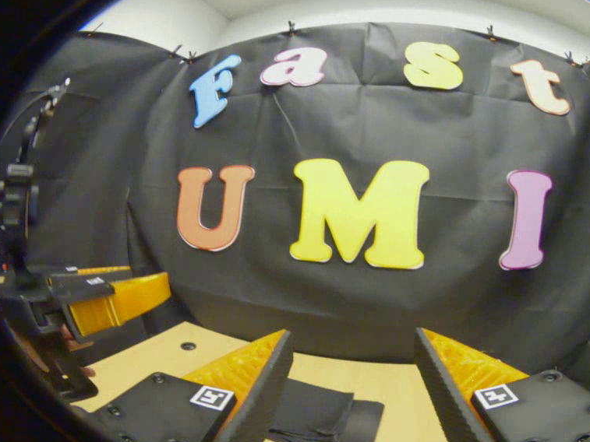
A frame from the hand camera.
[request] Distance of the point at column 541, row 236 from the lens? Use centimetres.
[reply] roughly 42.9 centimetres
[request] Which lies at the greater depth: the point at column 440, row 144 or the point at column 185, row 209?
[reply] the point at column 185, row 209
[request] Quick one: depth of the point at column 323, row 393? Use centimetres.
[reply] roughly 47.2 centimetres
[request] If I'm looking through this camera, how far away is the point at column 340, row 164? Use centimetres.
[reply] roughly 63.1 centimetres
[request] Tell me the distance from the viewpoint to the point at column 487, row 128. Use centimetres.
[reply] roughly 50.4 centimetres
[request] Guess how far the point at column 298, row 386 is from the lens. Use centimetres.
[reply] roughly 50.8 centimetres
[request] Estimate the distance that separates the point at column 340, row 164 and the point at column 298, row 386. Use centimetres.
[reply] roughly 67.3 centimetres
